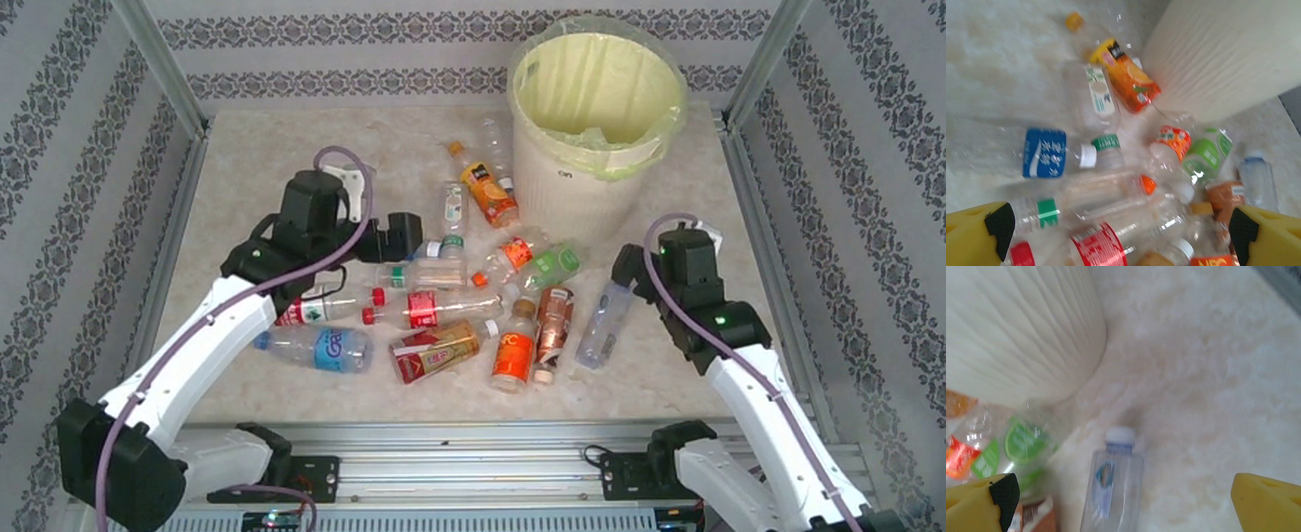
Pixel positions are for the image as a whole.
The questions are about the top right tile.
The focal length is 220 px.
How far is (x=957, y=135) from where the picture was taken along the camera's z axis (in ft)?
0.905

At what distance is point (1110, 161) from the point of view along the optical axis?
29.5 cm

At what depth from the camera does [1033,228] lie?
23.7cm

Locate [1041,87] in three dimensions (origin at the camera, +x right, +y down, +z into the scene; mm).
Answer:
(-124, -75, 345)

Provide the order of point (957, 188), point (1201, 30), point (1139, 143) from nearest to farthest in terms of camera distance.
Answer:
point (957, 188), point (1201, 30), point (1139, 143)

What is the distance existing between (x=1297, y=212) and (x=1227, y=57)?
0.410m

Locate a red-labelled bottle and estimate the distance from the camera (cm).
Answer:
(1098, 243), 23.8 cm

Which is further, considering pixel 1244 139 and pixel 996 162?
pixel 1244 139

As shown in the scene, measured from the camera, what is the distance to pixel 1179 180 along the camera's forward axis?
0.344 meters

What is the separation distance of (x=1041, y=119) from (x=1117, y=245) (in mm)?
204

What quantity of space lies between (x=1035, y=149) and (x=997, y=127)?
0.311ft

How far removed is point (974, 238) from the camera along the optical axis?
0.231ft

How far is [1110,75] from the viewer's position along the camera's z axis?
35.9 centimetres

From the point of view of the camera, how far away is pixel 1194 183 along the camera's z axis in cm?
33.8

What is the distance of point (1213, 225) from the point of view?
0.341 m

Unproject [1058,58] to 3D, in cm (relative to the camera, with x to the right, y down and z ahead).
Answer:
(-10.7, -13.3, 37.7)

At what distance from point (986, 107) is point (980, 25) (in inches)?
5.79

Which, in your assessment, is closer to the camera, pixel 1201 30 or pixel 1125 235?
pixel 1201 30
